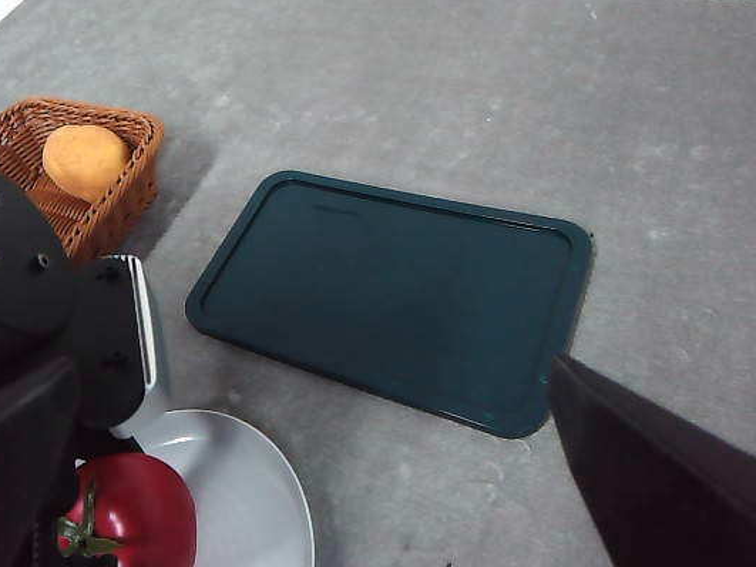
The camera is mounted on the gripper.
Closer to the jaws, the dark green tray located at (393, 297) or is it the wicker basket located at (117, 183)?
Answer:
the dark green tray
